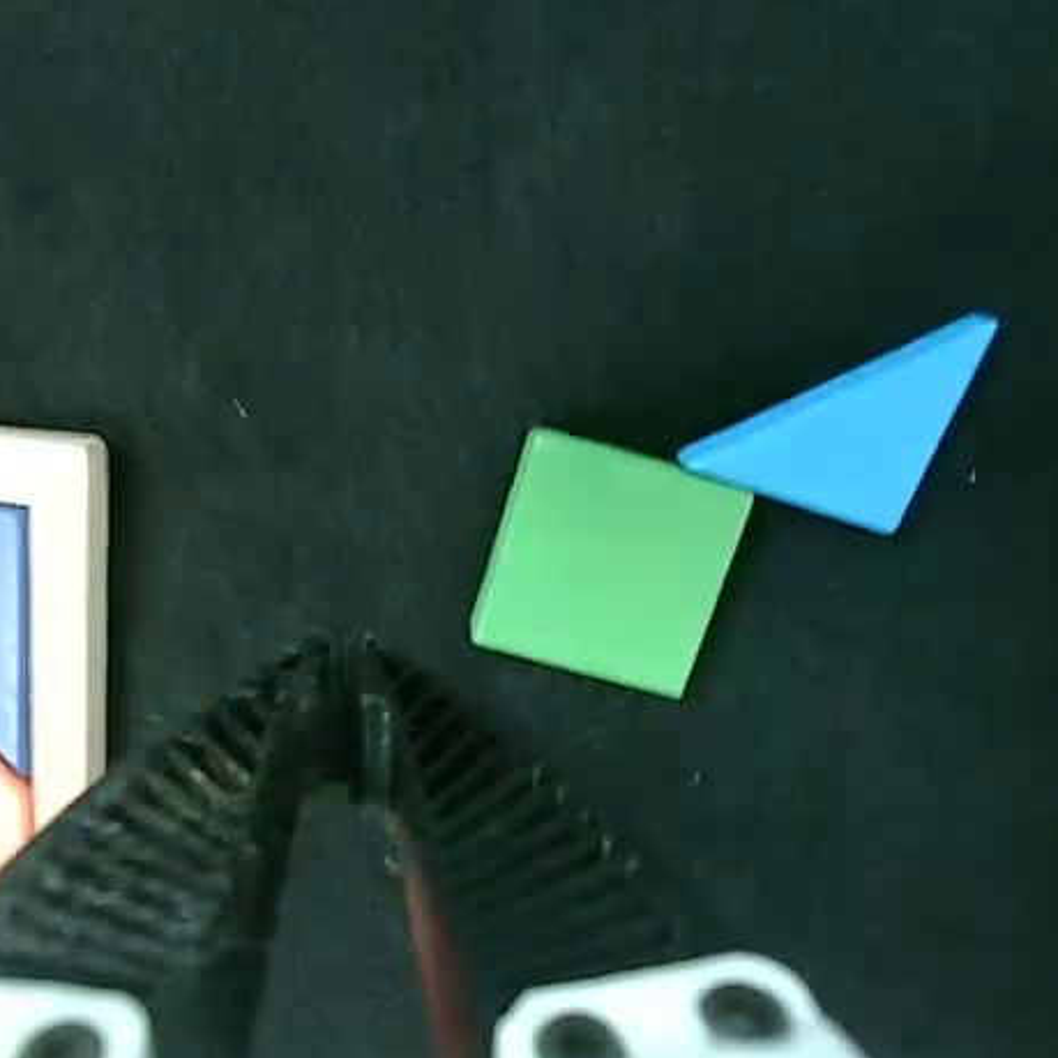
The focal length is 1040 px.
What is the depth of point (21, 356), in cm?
17.4
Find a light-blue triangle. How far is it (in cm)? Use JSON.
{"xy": [849, 434], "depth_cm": 16.0}
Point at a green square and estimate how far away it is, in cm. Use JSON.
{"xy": [611, 561], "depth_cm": 16.4}
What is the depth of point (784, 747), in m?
0.178
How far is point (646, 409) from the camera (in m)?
0.167
